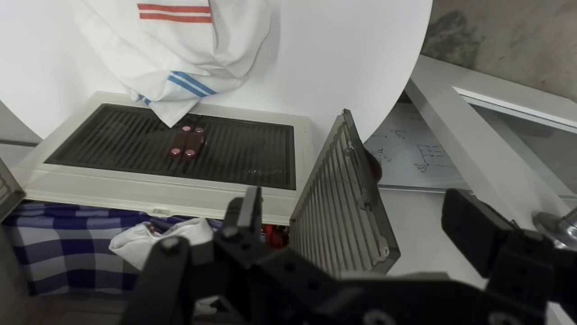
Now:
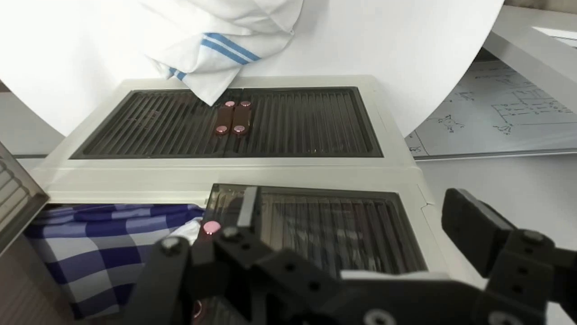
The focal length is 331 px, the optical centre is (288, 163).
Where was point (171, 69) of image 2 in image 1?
[140, 95]
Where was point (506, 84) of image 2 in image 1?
hidden
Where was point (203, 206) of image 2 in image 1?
[151, 214]
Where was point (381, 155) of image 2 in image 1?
[294, 188]
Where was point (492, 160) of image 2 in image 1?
[407, 193]
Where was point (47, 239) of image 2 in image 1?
[19, 227]
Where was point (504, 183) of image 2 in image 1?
[412, 212]
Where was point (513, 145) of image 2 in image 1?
[426, 181]
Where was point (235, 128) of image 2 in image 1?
[187, 152]
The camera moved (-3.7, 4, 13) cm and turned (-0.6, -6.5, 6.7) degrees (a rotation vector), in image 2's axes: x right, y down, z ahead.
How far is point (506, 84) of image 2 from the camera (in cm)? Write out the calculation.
Same point in image 1: hidden, so can't triangulate
Depth by eye ≈ 117.0 cm
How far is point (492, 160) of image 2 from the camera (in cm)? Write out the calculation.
Same point in image 1: (407, 193)
Lens distortion: small
Corrected for the turn = (407, 193) rotated by (0.6, 6.5, -6.7) degrees = (454, 174)
Disparity in x = 454 − 492 = -38 px
Pixels from centre = 454 − 288 = 166 px
Depth = (focal length × move right − pixels from centre × move ahead) ÷ disparity = (331 × (-3.7) − 166 × 13) ÷ (-38) = (-1224.7 − 2158) ÷ (-38) = -3382.7 ÷ (-38) = 89.0 cm
